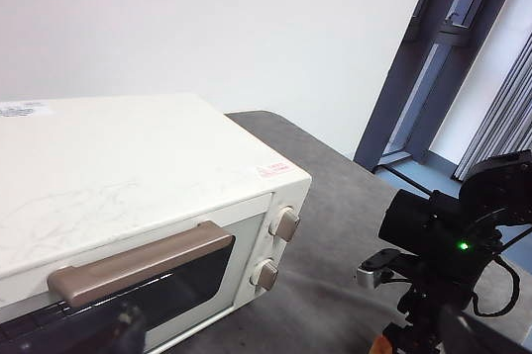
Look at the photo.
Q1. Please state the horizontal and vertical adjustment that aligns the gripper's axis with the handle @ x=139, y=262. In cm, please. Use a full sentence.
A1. The alignment correction needed for the handle @ x=139, y=262 in gripper coordinates is 10.7 cm left and 6.9 cm down.

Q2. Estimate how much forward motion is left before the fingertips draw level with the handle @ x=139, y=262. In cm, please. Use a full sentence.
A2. The forward offset of the handle @ x=139, y=262 from the gripper's fingertips along the gripper's axis is 17.2 cm.

